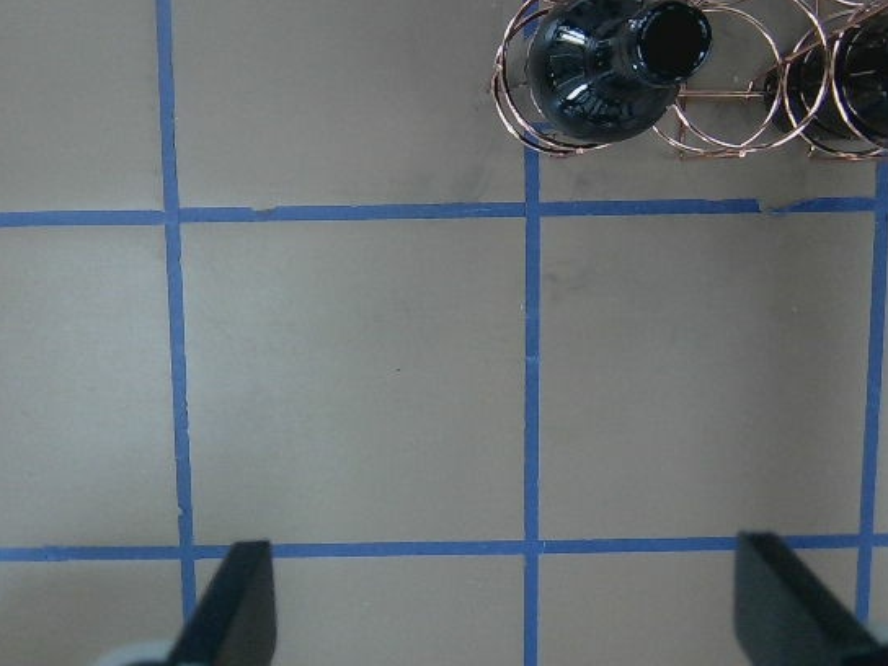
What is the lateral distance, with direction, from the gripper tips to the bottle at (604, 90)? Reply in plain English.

Probably 58 millimeters right.

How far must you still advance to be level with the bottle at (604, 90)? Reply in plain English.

186 millimeters from the fingertips.

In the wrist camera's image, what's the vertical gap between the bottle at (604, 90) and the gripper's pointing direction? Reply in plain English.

Estimate: 118 millimeters up.

